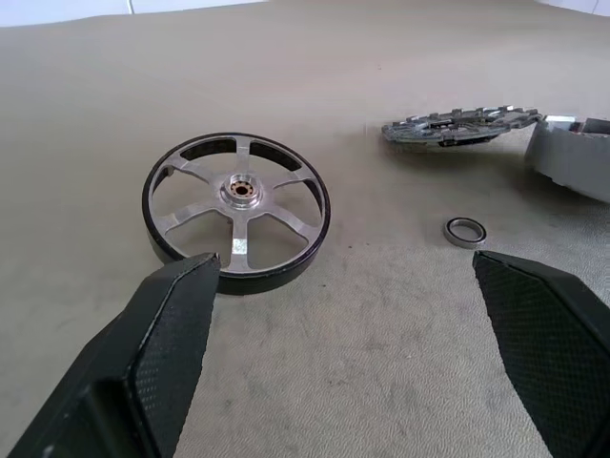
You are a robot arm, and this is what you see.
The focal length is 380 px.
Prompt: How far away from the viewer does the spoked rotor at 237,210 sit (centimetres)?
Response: 15.1

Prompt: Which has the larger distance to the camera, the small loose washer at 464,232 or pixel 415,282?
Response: small loose washer at 464,232

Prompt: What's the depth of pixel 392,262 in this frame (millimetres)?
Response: 168

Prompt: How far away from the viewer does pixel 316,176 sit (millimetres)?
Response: 173

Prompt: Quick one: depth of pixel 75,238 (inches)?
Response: 6.6

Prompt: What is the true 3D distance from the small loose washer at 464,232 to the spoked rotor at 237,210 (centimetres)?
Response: 11.2

